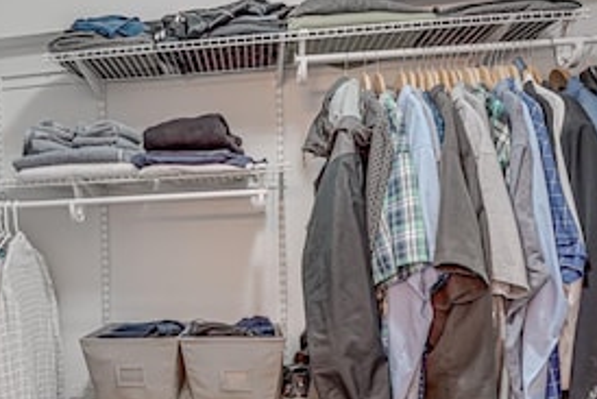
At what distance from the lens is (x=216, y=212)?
6.42 ft

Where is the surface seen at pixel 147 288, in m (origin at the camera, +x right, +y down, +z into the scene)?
(-0.57, 0.33, 1.93)

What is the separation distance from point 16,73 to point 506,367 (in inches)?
75.5

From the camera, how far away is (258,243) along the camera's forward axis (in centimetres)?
197

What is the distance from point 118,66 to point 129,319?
0.92 meters

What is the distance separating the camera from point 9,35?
1.92 metres

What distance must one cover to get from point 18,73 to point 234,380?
146cm

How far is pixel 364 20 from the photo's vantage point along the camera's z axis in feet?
5.78

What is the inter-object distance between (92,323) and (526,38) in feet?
5.61

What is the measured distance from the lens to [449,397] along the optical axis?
1.41 meters

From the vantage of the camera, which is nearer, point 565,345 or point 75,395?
point 565,345

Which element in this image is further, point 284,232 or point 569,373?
point 284,232

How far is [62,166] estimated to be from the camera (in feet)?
5.18

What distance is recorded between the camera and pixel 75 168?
1.57 m

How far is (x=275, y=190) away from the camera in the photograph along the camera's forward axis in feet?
6.55

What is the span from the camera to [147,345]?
1.52 meters

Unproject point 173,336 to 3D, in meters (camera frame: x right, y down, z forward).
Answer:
(-0.38, 0.42, 1.59)

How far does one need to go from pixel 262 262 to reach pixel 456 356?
30.0 inches

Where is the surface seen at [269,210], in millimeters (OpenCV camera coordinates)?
(-123, 46, 1992)

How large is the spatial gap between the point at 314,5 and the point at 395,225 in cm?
75

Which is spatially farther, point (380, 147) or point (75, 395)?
point (75, 395)
